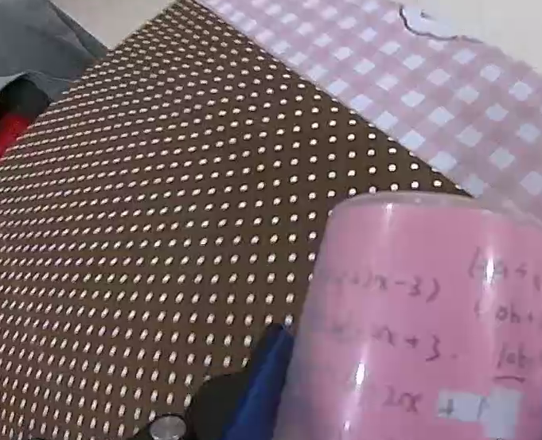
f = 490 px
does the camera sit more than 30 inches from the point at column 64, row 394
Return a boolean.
False
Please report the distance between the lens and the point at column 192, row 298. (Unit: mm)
283 millimeters, roughly.
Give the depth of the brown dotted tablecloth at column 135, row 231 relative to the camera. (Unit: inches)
I'd estimate 12.8 inches.
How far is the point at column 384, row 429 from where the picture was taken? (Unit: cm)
It's 7.8 centimeters away.
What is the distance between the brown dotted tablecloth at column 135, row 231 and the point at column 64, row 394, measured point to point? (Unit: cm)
11.9 centimeters
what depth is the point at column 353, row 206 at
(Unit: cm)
10.0 centimeters.
